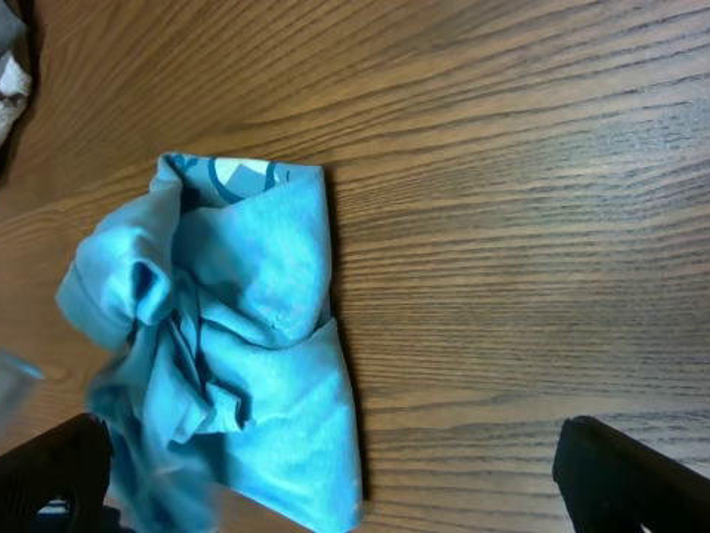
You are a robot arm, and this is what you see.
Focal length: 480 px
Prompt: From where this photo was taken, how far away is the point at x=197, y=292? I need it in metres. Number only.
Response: 0.282

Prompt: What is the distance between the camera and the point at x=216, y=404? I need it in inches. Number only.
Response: 10.6

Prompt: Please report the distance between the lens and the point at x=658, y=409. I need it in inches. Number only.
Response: 7.6

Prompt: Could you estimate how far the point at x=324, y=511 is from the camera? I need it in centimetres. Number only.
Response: 25.8

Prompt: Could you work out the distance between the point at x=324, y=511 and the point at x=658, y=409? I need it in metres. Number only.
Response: 0.169

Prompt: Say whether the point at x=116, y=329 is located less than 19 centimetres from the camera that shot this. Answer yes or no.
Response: No.

